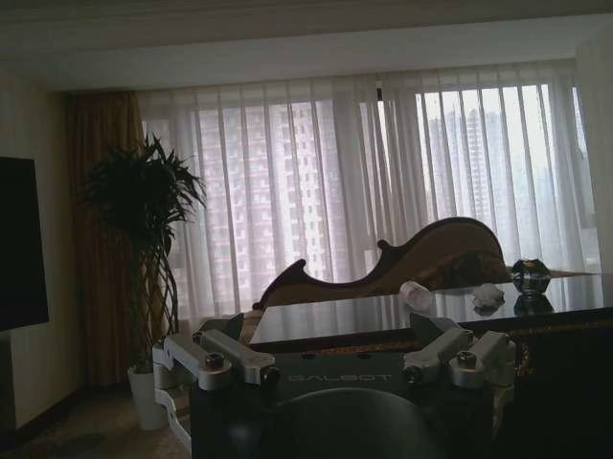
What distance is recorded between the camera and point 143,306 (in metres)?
2.40

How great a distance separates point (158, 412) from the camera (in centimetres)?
214.8

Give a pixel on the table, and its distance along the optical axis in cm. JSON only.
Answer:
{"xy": [364, 316], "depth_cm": 97.8}

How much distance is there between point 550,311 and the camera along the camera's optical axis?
0.87 metres

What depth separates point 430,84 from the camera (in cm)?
317.3

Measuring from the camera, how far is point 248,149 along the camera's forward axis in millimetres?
3067

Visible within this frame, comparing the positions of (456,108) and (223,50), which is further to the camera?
(456,108)

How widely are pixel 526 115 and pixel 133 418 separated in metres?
3.78

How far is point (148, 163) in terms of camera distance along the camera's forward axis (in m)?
2.19

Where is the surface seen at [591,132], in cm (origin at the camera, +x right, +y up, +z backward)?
(200.0, 72.1, -263.5)

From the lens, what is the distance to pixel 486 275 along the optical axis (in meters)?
2.21

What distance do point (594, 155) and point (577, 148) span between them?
0.68 meters

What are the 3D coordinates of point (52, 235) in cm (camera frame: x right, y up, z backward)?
(-178.3, -0.8, -261.7)

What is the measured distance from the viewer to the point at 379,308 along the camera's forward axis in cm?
105.9

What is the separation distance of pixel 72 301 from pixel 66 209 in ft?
2.25

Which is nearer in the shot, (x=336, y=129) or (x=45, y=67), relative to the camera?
(x=45, y=67)

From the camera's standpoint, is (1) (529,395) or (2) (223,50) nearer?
(1) (529,395)

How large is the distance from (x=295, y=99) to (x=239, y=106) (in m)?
0.46
